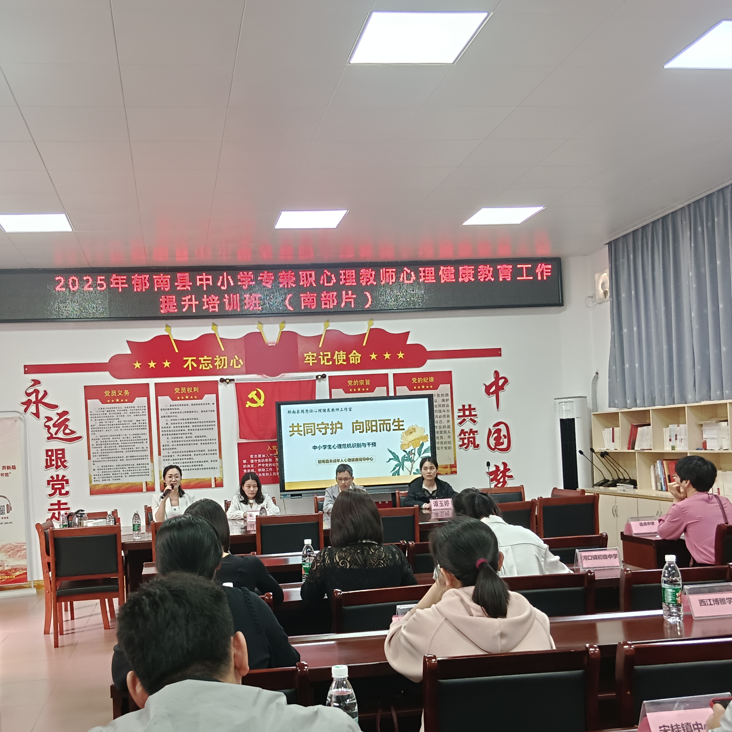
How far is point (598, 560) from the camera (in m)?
4.127
